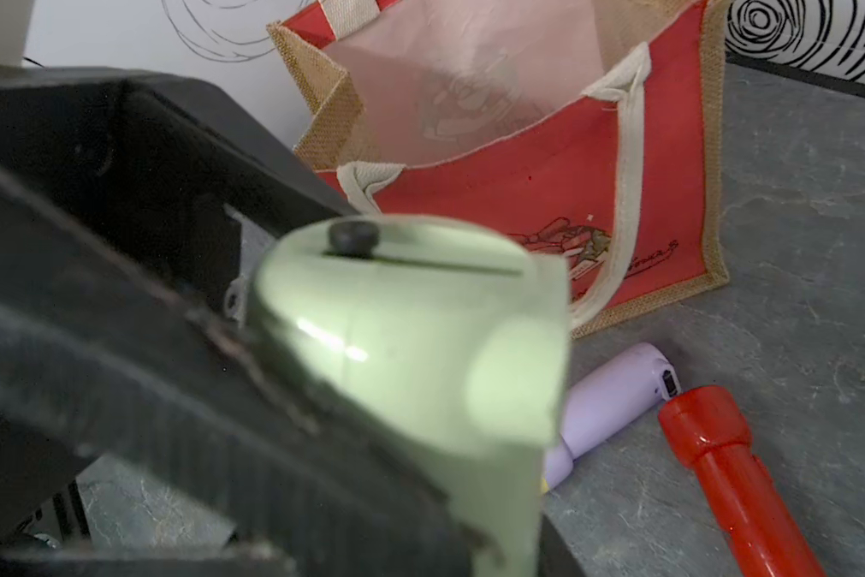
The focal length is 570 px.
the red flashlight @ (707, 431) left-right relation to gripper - Right.
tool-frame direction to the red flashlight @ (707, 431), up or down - Down.
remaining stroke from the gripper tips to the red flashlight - 18.7 cm.
